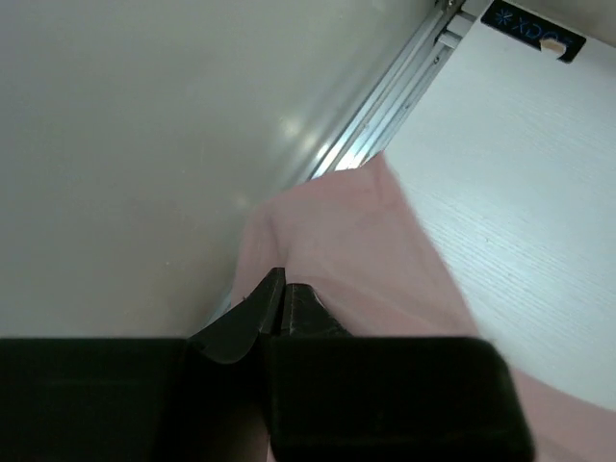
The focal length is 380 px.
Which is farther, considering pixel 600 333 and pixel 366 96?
pixel 366 96

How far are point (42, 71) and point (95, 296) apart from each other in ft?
0.55

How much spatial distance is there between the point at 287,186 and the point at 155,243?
0.633ft

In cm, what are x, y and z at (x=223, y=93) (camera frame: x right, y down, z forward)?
(-5.1, -9.3, 24.8)

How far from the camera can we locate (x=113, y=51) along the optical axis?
0.554ft

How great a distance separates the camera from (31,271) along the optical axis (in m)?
0.21

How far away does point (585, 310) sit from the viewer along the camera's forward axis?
0.38 metres

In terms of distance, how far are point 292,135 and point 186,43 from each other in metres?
0.18

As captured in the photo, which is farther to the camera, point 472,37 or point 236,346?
point 472,37

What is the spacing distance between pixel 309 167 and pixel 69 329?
0.30 metres

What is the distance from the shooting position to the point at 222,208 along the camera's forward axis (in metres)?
0.35

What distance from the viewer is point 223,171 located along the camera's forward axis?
30.9 centimetres

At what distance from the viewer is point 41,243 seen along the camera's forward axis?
0.20 metres

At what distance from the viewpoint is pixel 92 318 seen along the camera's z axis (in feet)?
0.92

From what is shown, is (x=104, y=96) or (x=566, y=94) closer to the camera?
(x=104, y=96)

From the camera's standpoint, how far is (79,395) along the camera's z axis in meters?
0.03

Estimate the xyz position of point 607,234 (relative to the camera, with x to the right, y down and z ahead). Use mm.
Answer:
(311, 0, 379)

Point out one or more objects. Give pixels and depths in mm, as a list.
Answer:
- aluminium rail (384, 105): 456 mm
